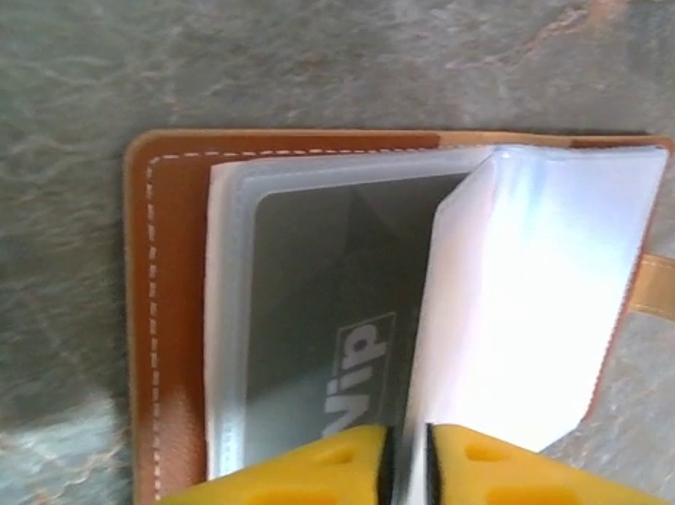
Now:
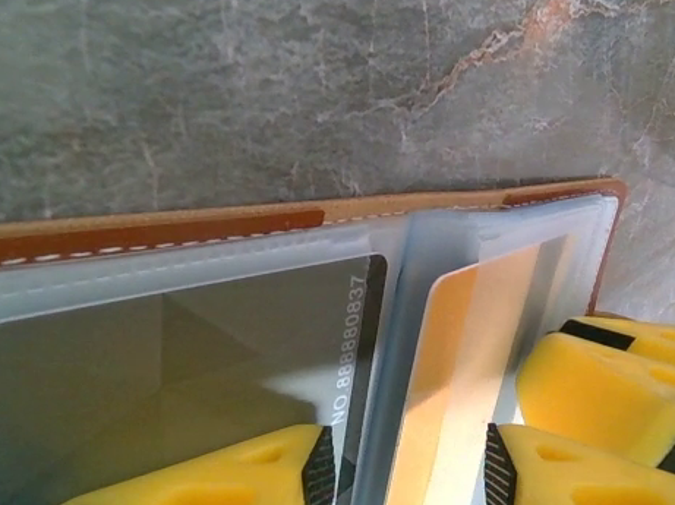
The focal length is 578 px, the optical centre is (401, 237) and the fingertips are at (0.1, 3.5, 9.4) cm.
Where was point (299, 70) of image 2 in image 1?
[438, 30]
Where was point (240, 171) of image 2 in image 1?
[399, 99]
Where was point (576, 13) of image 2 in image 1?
out of view
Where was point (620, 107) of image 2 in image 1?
[665, 78]
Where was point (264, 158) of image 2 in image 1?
[413, 91]
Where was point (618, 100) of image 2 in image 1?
[663, 71]
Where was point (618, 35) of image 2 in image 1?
[663, 17]
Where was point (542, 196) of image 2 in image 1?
[602, 144]
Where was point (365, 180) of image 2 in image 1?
[474, 115]
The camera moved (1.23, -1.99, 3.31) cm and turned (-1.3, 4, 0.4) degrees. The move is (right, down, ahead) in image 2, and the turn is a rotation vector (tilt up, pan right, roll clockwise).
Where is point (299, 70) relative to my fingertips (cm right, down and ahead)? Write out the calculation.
Match in image 1: (438, 30)
Lens distortion: small
Corrected for the turn = (438, 30) rotated by (1.3, -4, -0.4) degrees = (396, 15)
Shift in x = 396 − 299 = 97 px
Pixels from centre = 396 − 401 = -5 px
Depth = (focal length × move right − pixels from centre × move ahead) ÷ shift = (578 × 1.23 − (-5) × 3.31) ÷ 97 = (710.94 − (-16.55)) ÷ 97 = 727.49 ÷ 97 = 7.5 cm
Right of the camera = (x − centre x) × depth ÷ focal length = (299 − 401) × 7.5 ÷ 578 = -1.3 cm
Down from the camera = (y − centre y) × depth ÷ focal length = (70 − 237) × 7.5 ÷ 578 = -2.2 cm
Offset = (right, down, depth) − fingertips = (-1.3, -2.2, 7.5) − (0.1, 3.5, 9.4) = (-1.4, -5.7, -1.9) cm
Between the fingers? no
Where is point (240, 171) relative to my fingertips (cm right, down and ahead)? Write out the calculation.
Match in image 1: (399, 99)
Lens distortion: small
Corrected for the turn = (399, 99) rotated by (1.3, -4, -0.4) degrees = (357, 85)
Shift in x = 357 − 240 = 117 px
Pixels from centre = 357 − 401 = -44 px
Depth = (focal length × move right − pixels from centre × move ahead) ÷ shift = (578 × 1.23 − (-44) × 3.31) ÷ 117 = (710.94 − (-145.64)) ÷ 117 = 856.58 ÷ 117 = 7.3 cm
Right of the camera = (x − centre x) × depth ÷ focal length = (240 − 401) × 7.3 ÷ 578 = -2.0 cm
Down from the camera = (y − centre y) × depth ÷ focal length = (171 − 237) × 7.3 ÷ 578 = -0.8 cm
Offset = (right, down, depth) − fingertips = (-2.0, -0.8, 7.3) − (0.1, 3.5, 9.4) = (-2.1, -4.3, -2.1) cm
Between the fingers? no
